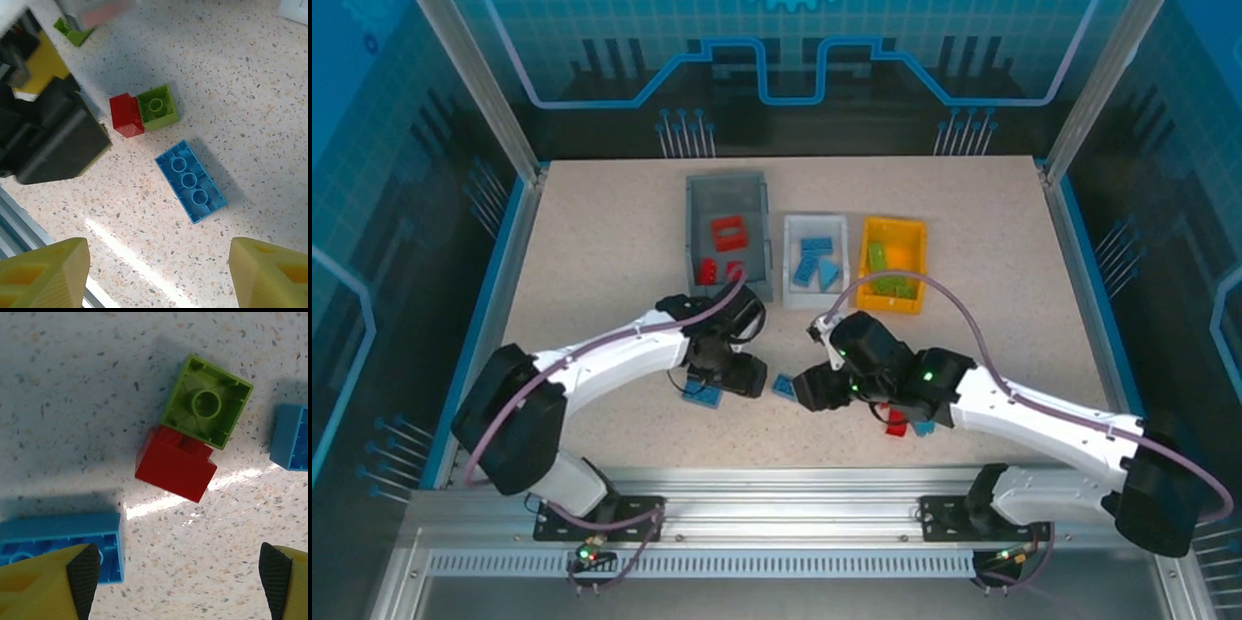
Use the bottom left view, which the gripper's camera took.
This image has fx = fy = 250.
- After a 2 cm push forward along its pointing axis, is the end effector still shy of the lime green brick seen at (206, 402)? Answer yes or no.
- yes
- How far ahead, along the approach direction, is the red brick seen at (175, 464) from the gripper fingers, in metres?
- around 0.028 m
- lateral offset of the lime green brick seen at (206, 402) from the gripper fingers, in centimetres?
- right 1.2 cm
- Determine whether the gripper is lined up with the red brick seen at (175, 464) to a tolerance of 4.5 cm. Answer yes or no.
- yes
